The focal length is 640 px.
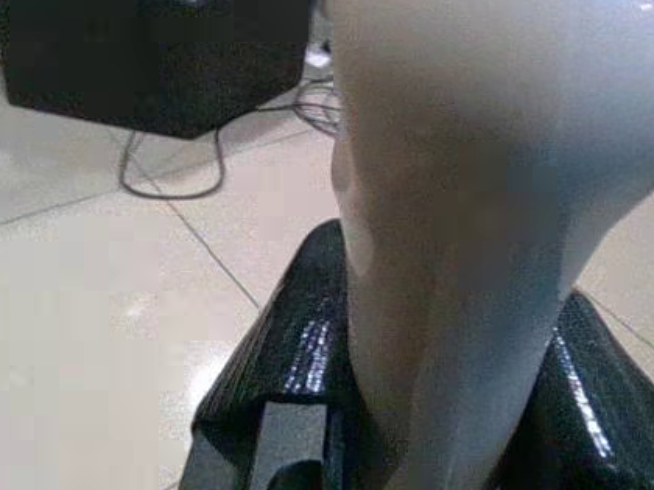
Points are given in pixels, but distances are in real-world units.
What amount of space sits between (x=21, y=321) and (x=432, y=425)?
0.91m

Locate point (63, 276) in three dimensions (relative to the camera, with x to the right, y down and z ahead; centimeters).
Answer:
(-37.3, 4.4, 92.0)

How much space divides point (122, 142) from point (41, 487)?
1.991 ft

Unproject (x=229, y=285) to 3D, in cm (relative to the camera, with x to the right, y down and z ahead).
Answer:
(-14.4, 6.0, 95.7)

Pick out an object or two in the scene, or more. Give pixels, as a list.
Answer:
- broom handle (514, 139)

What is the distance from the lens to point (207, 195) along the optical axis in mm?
1076

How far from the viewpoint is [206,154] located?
1.15 metres

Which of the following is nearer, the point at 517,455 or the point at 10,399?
the point at 517,455

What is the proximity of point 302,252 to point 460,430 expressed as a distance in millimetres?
27

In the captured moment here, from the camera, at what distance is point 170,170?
1103mm

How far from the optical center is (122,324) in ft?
2.90

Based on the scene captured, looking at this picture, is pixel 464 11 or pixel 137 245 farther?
pixel 137 245

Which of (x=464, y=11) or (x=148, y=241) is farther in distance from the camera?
(x=148, y=241)

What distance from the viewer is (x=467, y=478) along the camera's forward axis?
0.07 meters

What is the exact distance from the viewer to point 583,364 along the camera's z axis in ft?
0.20

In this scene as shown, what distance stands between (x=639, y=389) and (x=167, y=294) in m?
0.91

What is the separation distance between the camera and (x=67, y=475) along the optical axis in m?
0.75

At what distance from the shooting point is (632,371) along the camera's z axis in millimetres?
63
